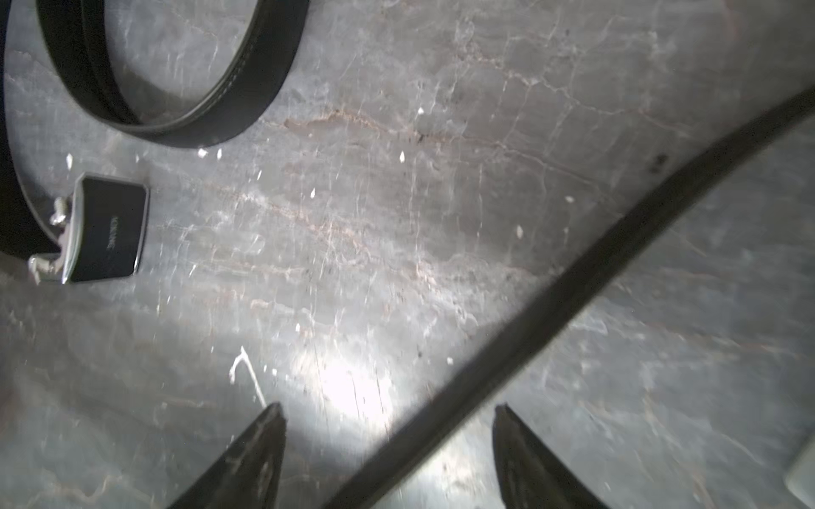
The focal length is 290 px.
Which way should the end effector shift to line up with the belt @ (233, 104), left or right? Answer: left
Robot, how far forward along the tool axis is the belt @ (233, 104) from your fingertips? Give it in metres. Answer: 0.108
